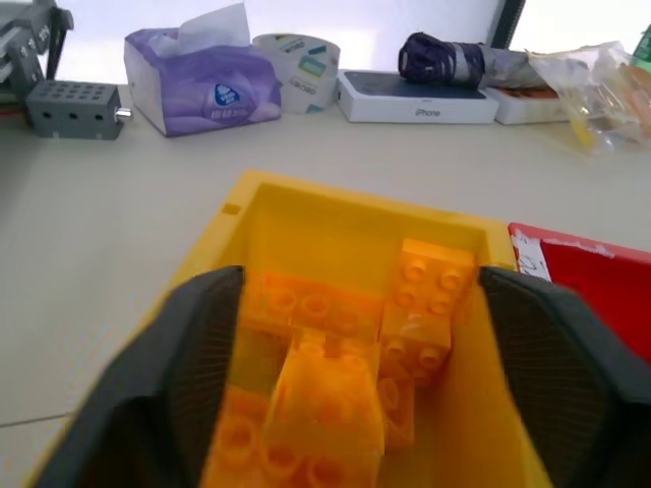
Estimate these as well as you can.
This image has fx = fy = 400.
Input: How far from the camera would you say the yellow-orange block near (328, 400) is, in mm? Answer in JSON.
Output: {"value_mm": 134}
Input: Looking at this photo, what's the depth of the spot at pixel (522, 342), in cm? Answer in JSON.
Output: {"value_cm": 8.2}
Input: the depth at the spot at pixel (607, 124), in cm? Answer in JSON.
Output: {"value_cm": 43.2}
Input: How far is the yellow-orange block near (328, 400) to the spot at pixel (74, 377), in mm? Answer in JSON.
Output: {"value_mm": 123}
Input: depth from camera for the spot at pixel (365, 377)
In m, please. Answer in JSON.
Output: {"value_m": 0.143}
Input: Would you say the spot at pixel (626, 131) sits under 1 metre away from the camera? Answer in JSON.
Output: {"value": true}
